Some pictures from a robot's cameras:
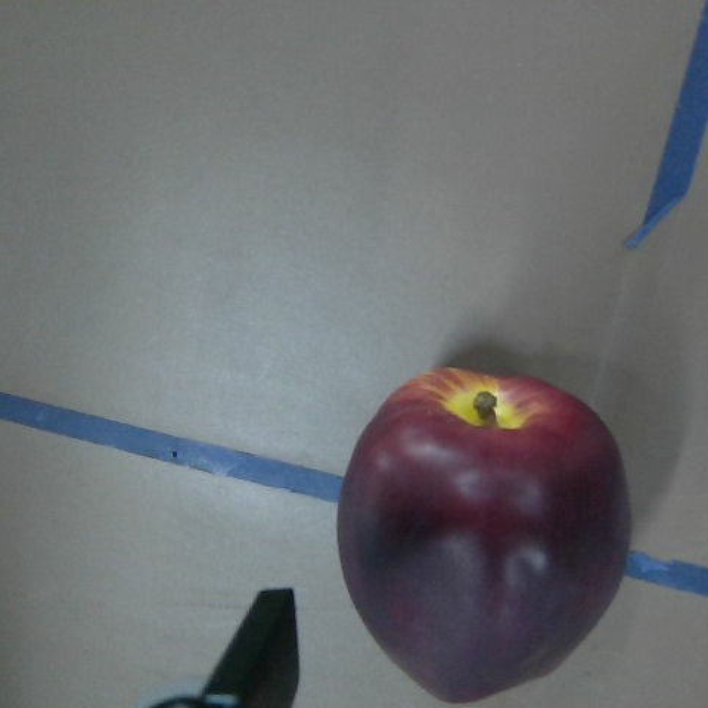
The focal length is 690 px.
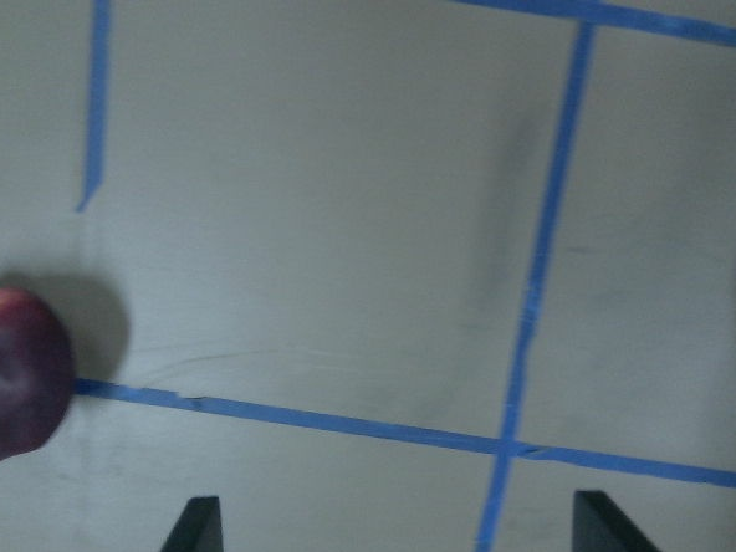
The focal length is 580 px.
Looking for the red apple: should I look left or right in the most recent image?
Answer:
Left.
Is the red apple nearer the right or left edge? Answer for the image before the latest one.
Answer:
Right.
